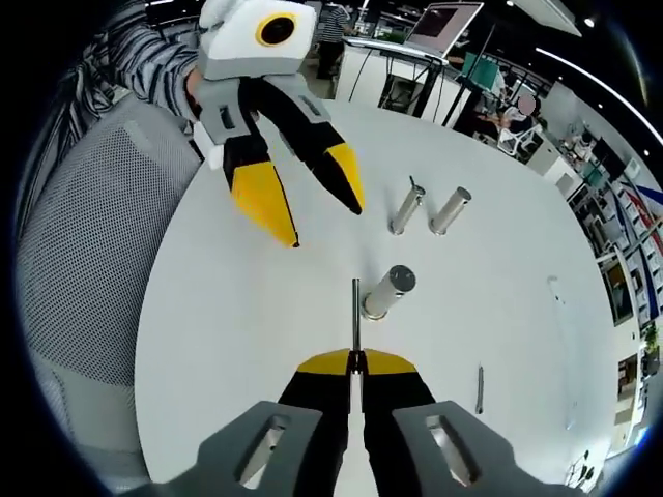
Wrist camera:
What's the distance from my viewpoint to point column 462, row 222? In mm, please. 274
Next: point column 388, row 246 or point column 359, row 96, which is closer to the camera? point column 388, row 246
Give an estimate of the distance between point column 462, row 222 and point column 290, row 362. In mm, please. 273
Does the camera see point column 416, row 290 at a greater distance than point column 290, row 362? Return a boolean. True
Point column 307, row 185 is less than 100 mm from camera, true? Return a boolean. False
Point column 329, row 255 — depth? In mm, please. 209
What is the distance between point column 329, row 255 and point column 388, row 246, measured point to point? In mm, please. 64
